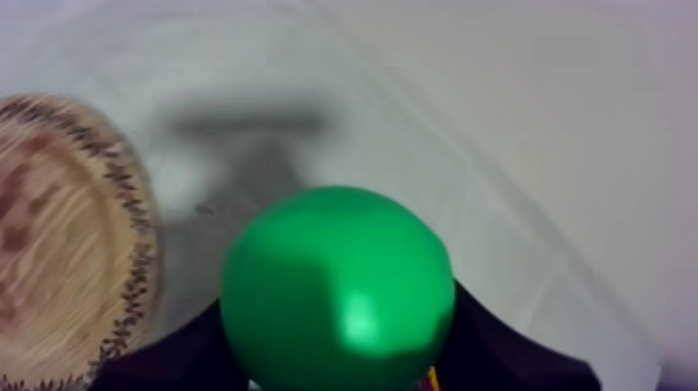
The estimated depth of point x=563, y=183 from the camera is 17.2 inches.
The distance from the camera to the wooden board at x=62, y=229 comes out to 12.0 inches.
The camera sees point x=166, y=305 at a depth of 13.2 inches.
